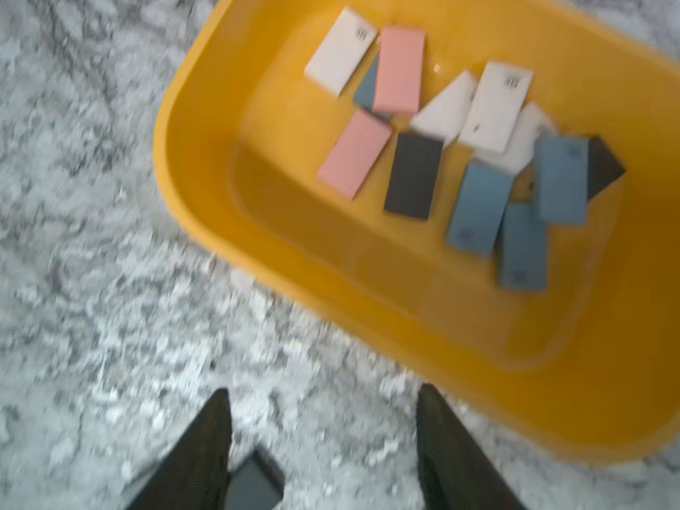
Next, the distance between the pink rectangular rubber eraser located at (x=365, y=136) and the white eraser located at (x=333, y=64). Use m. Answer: The distance is about 0.046 meters.
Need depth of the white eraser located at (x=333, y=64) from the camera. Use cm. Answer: Looks like 21.9 centimeters.
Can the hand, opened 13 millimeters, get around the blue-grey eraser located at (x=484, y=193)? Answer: nope
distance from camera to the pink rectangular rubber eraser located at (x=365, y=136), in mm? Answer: Its depth is about 212 millimeters.
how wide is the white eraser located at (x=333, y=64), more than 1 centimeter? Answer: yep
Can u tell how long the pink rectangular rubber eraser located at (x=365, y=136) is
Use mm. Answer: I'd put the pink rectangular rubber eraser located at (x=365, y=136) at 46 millimeters.
